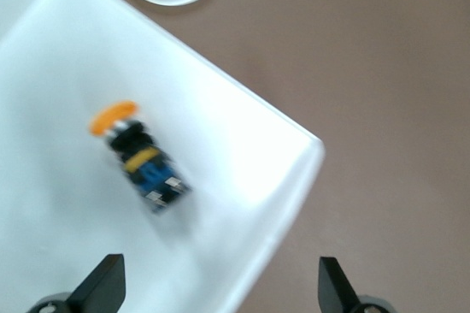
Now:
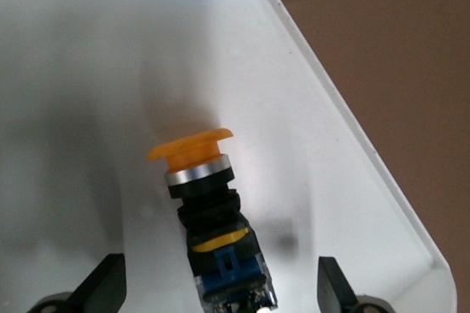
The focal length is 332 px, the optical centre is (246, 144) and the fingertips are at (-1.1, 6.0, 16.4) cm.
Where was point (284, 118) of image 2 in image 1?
[175, 86]
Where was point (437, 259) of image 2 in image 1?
[314, 140]
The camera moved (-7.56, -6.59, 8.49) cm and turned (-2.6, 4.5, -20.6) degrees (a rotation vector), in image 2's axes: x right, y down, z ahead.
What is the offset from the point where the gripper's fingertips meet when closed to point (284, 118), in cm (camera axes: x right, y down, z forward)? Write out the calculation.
In image 1: (175, 86)
Lens distortion: small
With the camera's turn undone = (175, 86) rotated by (2.6, -4.5, 20.6) degrees = (175, 43)
Parallax in x = 175 - 284 = -109 px
Pixels from centre = 175 - 246 = -71 px
Depth = (focal length × move right - pixels from centre × move ahead) / parallax = (332 × (-7.56) - (-71) × 8.49) / (-109) = (-2509.92 - (-602.79)) / (-109) = -1907.13 / (-109) = 17.5 cm
Right of the camera = (x - centre x) × depth / focal length = (284 - 246) × 17.5 / 332 = 2.0 cm
Down from the camera = (y - centre y) × depth / focal length = (118 - 144) × 17.5 / 332 = -1.4 cm
Offset = (right, down, depth) - fingertips = (2.0, -1.4, 17.5) - (-1.1, 6.0, 16.4) = (3.1, -7.4, 1.1) cm
Between the fingers? no
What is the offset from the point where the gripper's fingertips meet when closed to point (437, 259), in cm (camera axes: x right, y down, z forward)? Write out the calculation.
In image 1: (314, 140)
Lens distortion: small
With the camera's turn undone = (314, 140) rotated by (2.6, -4.5, 20.6) degrees = (288, 145)
Parallax in x = 288 - 437 = -149 px
Pixels from centre = 288 - 246 = 42 px
Depth = (focal length × move right - pixels from centre × move ahead) / parallax = (332 × (-7.56) - 42 × 8.49) / (-149) = (-2509.92 - 356.58) / (-149) = -2866.5 / (-149) = 19.2 cm
Right of the camera ≈ 11.2 cm
Down from the camera ≈ 6.8 cm
Offset = (right, down, depth) - fingertips = (11.2, 6.8, 19.2) - (-1.1, 6.0, 16.4) = (12.3, 0.8, 2.8) cm
Between the fingers? no
